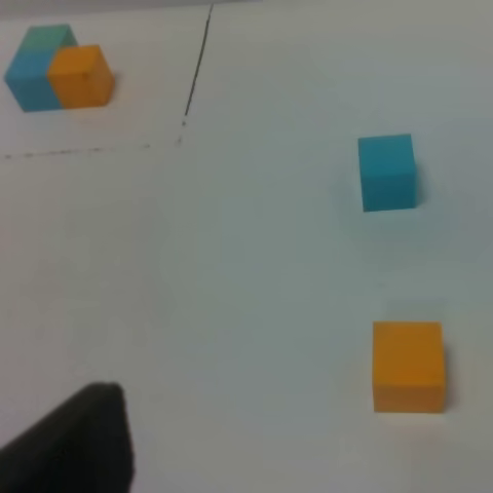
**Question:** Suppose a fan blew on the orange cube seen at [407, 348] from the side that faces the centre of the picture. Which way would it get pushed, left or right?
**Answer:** Right

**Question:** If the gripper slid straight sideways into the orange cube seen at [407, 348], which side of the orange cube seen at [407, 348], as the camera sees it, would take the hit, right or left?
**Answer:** Left

